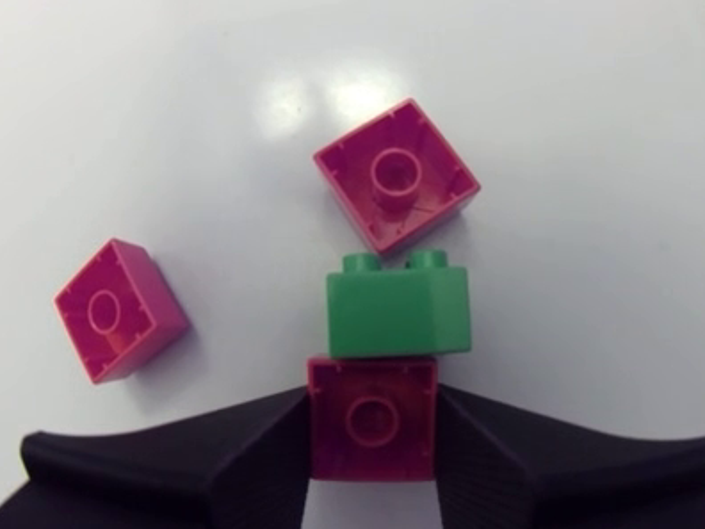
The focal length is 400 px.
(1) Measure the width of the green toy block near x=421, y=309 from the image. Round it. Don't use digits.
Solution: Two centimetres.
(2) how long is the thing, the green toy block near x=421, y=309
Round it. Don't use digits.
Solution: Three centimetres.
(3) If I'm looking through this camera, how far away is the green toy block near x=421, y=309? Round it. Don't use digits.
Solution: Nine centimetres.
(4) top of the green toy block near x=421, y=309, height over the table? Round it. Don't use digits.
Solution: Three centimetres.
